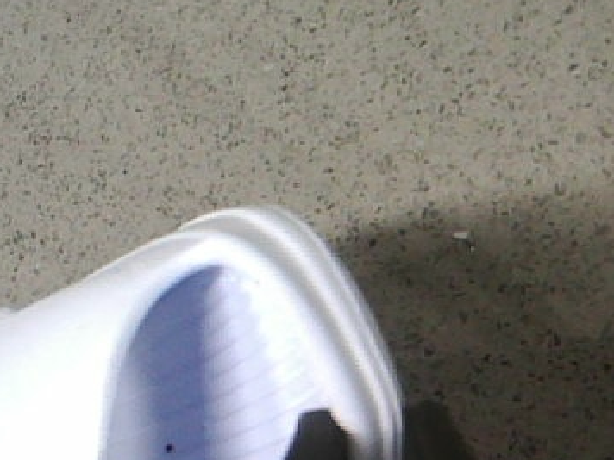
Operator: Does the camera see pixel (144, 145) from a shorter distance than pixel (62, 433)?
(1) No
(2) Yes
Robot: 1
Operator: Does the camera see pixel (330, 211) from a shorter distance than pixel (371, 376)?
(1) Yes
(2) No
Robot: 2
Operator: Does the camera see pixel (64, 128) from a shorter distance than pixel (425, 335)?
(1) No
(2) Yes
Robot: 1
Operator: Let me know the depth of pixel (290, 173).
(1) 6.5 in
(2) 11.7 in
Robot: 2
